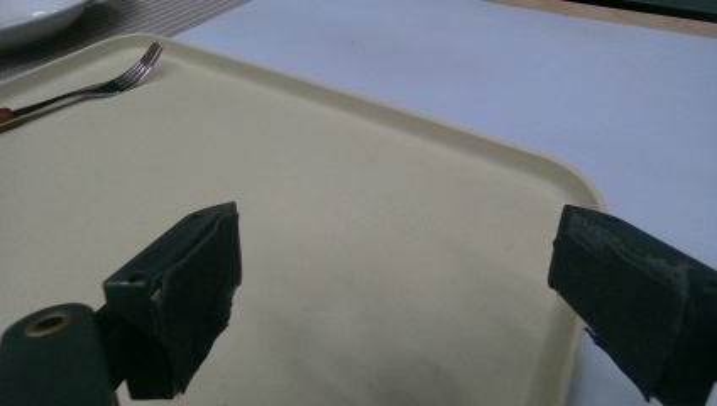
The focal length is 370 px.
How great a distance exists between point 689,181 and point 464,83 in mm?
140

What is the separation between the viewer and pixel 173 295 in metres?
0.061

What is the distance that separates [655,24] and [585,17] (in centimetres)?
5.4

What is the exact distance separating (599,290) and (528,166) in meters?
0.124

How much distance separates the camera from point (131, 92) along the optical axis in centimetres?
26.4

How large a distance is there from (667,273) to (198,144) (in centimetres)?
22.2

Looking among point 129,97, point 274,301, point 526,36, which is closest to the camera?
point 274,301

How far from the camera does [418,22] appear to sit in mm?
334

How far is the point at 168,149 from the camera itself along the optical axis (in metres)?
0.218

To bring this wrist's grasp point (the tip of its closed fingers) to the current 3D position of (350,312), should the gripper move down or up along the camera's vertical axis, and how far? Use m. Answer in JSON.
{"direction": "down", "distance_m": 0.037}

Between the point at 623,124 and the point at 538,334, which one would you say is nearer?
the point at 538,334

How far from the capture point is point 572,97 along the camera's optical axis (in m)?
0.243

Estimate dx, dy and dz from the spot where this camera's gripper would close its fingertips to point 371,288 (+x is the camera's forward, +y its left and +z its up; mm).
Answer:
(40, 3, -29)

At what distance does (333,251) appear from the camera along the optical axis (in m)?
0.165

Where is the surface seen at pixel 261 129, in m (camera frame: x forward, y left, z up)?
(0.227, 0.060, 0.045)

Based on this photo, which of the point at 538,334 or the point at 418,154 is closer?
the point at 538,334

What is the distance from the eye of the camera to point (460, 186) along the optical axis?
0.617 ft

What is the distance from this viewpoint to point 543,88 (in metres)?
0.250

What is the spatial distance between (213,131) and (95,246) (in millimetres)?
93

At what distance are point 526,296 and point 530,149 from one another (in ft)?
0.264

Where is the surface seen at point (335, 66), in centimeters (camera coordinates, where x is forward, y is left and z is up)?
(28.3, 1.7, 10.5)

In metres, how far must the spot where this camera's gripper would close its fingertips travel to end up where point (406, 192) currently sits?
0.078

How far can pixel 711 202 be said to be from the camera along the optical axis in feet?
0.582

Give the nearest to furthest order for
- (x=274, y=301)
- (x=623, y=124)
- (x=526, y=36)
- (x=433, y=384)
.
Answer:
(x=433, y=384) < (x=274, y=301) < (x=623, y=124) < (x=526, y=36)

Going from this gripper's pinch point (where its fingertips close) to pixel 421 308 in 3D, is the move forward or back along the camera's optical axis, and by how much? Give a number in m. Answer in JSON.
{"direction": "forward", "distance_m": 0.033}

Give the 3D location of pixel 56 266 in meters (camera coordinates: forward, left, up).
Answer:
(0.164, 0.136, -0.029)
